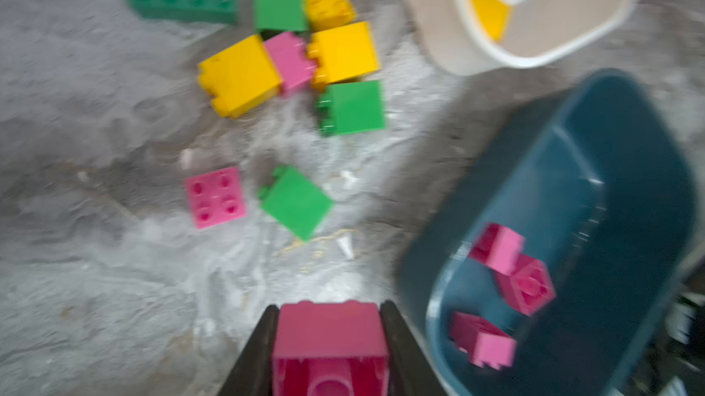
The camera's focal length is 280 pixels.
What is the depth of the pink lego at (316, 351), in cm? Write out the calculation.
True size ≈ 3.0 cm
Opposite edges: (272, 351), (389, 351)
Size in pixels = 389 - 272 = 117 px
Distance = focal length × true size / size in pixels = 280 × 3.0 / 117 = 7.2 cm
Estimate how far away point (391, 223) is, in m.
0.231
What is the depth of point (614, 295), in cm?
23.2
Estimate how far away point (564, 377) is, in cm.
21.8
